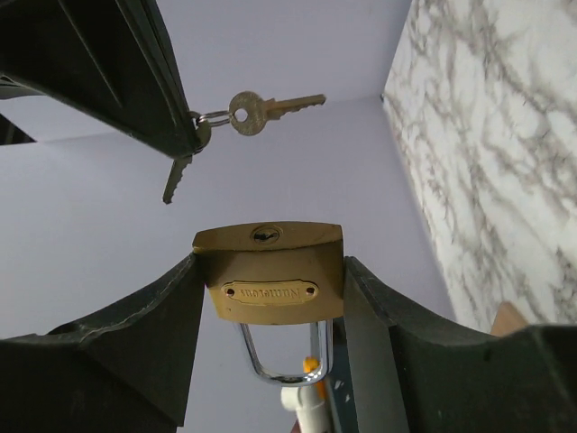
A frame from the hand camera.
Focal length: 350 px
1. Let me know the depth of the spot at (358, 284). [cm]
10.8 centimetres or so.
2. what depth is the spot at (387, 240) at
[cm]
About 82.0 centimetres.
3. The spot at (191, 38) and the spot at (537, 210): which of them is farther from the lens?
I'd go with the spot at (191, 38).
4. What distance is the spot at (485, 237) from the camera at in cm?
58.6 centimetres or so.
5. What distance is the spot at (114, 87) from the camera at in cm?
I'd say 15.0 centimetres.
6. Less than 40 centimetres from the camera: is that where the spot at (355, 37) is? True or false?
false
